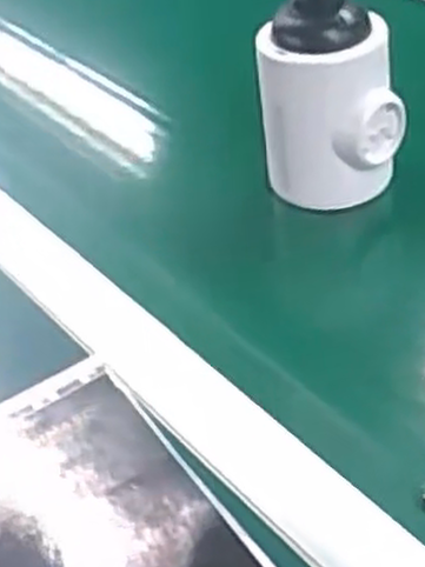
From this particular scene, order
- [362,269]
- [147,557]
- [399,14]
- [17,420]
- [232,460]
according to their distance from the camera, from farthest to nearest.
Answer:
[399,14] > [362,269] > [17,420] > [232,460] > [147,557]

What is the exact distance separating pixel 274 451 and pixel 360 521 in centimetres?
5.6

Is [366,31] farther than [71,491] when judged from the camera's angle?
Yes

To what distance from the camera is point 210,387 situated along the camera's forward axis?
450 millimetres

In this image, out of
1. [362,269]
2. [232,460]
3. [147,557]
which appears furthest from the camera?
[362,269]

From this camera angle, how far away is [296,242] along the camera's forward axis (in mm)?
605

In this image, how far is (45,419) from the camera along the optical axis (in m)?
0.447

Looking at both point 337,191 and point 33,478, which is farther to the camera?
point 337,191

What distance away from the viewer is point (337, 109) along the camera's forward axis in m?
0.533

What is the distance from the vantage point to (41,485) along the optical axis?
41.3 cm

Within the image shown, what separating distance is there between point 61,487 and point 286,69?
0.263m

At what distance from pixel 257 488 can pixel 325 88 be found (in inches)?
9.51

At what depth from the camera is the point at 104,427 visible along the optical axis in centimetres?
43.3

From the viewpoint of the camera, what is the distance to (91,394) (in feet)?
1.485

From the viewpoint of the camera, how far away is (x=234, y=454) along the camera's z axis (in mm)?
410

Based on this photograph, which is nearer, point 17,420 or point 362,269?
point 17,420

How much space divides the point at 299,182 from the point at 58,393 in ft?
0.684

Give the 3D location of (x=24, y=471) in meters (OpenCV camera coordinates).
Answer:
(-0.088, 0.088, 0.423)

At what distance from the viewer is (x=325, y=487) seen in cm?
38.8

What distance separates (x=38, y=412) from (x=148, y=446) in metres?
0.068

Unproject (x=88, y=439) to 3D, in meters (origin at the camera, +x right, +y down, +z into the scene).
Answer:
(-0.059, 0.074, 0.429)

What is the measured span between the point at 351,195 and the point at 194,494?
248mm

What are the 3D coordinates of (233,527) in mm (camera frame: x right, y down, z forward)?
(8, 102, 370)
